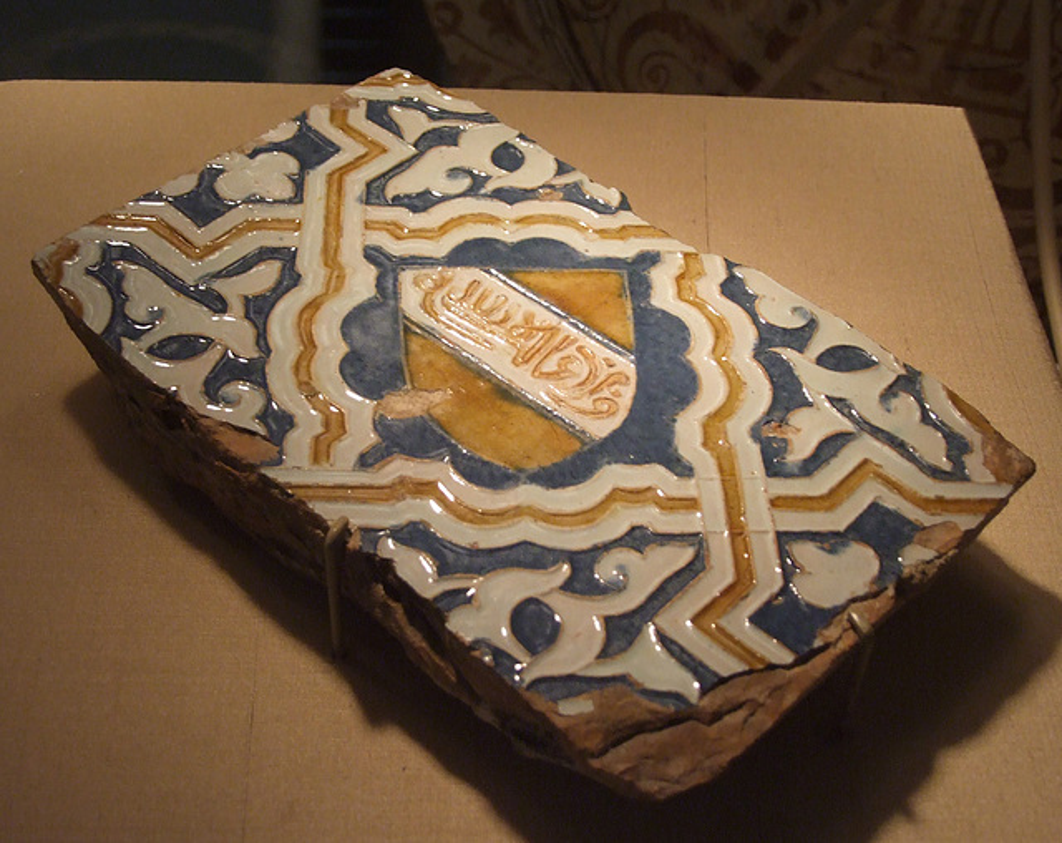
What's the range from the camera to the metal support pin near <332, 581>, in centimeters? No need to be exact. 48 cm
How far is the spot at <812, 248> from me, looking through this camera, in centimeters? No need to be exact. 60 cm
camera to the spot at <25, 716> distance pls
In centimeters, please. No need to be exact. 49 cm
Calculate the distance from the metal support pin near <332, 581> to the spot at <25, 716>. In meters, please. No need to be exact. 0.08 m
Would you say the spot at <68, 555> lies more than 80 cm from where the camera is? no
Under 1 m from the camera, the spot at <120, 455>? yes
